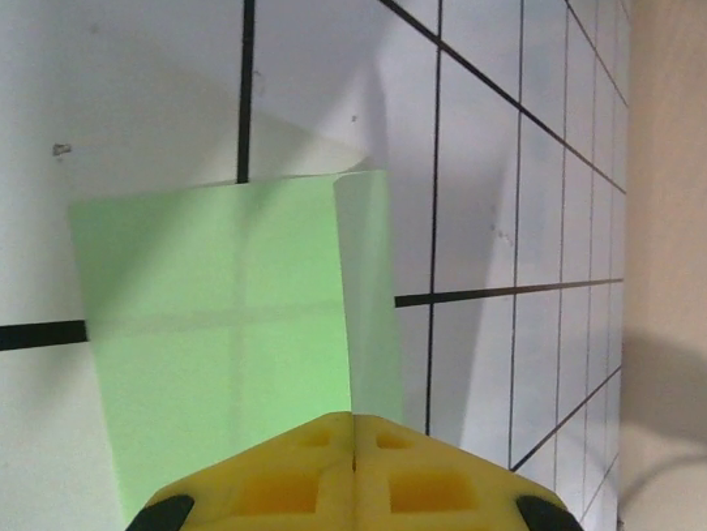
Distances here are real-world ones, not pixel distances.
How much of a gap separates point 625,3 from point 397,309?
1.903ft

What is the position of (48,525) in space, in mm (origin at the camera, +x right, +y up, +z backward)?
(-52, -44, -87)

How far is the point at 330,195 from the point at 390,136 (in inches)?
1.75

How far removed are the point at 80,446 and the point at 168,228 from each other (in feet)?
0.140

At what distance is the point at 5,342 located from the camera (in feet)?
0.263

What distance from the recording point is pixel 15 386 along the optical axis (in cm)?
8.1

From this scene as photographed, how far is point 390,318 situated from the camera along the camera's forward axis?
0.176 m

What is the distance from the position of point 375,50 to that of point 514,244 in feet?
0.500

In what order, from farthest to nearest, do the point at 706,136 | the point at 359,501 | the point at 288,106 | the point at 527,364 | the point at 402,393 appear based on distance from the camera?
the point at 706,136
the point at 527,364
the point at 402,393
the point at 288,106
the point at 359,501

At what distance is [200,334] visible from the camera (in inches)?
4.23

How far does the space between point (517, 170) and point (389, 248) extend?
0.456 feet

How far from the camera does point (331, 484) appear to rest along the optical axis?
6.8 centimetres

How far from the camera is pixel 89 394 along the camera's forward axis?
92 mm

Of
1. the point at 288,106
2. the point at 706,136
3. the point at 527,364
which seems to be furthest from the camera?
the point at 706,136

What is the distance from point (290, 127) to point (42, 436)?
3.45 inches

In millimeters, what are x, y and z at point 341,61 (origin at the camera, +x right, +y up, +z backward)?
(-4, 60, -149)

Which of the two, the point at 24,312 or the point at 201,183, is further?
the point at 201,183

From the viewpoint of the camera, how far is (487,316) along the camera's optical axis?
250 mm

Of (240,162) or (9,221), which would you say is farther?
(240,162)

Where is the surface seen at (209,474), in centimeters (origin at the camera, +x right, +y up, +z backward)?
(-2.0, -2.9, -7.0)

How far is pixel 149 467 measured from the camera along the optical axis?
0.333 feet

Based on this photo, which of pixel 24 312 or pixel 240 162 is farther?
pixel 240 162

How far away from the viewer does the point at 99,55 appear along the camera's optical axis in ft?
0.296
